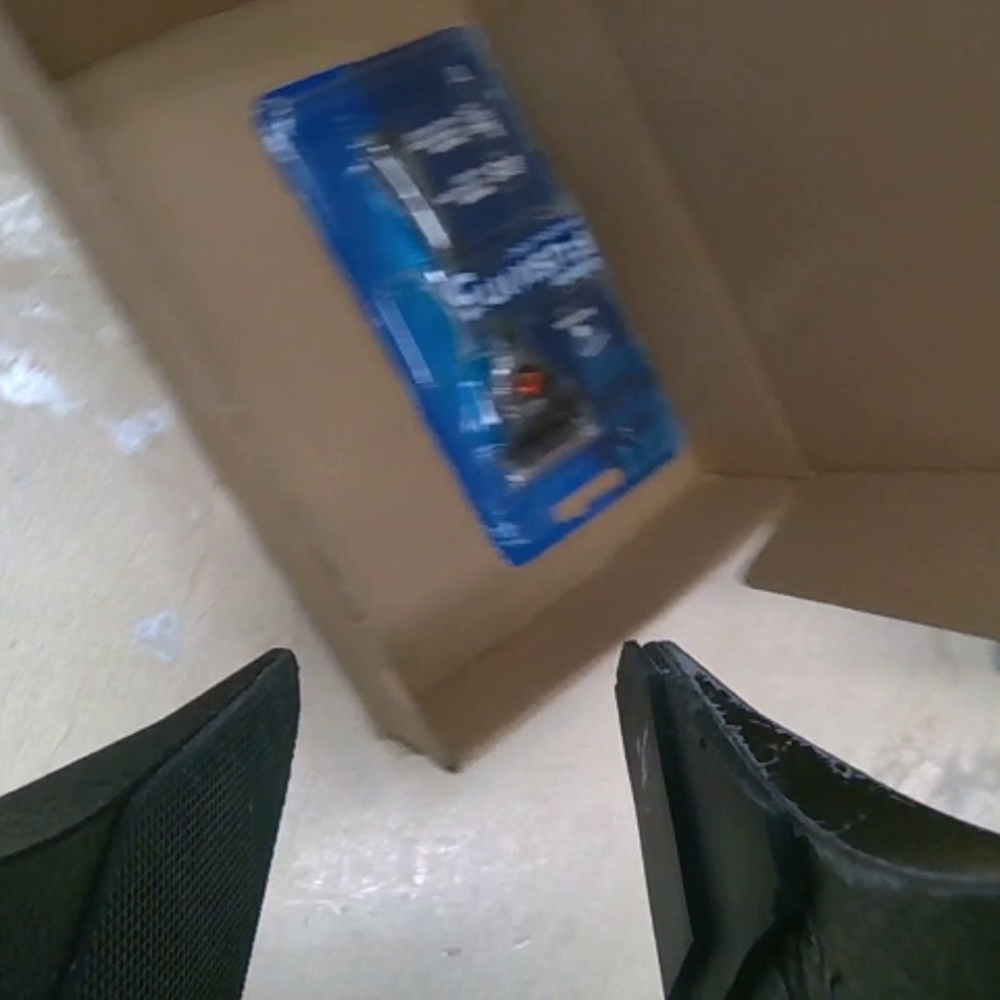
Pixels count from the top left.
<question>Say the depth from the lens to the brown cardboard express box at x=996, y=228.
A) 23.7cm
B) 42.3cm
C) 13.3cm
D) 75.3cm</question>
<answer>A</answer>
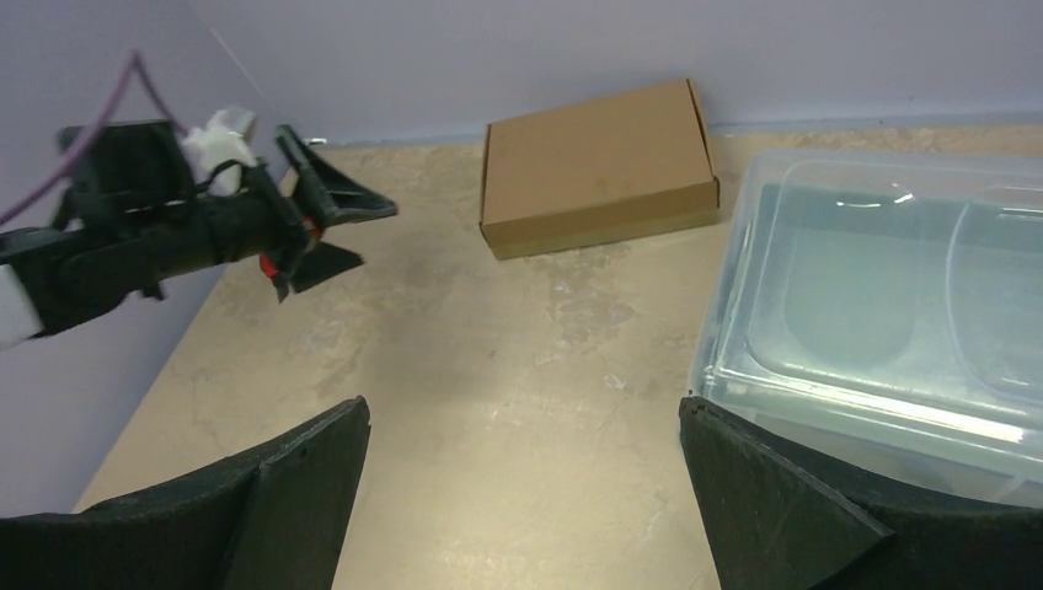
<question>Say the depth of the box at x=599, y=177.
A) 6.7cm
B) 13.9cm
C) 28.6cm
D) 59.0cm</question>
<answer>D</answer>
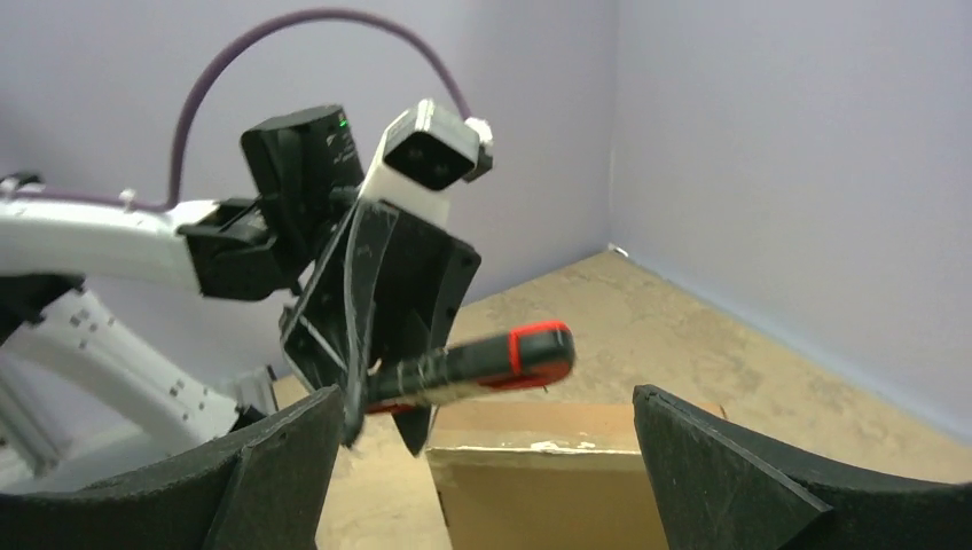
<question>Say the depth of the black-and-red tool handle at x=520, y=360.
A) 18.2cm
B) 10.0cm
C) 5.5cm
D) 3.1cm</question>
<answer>A</answer>
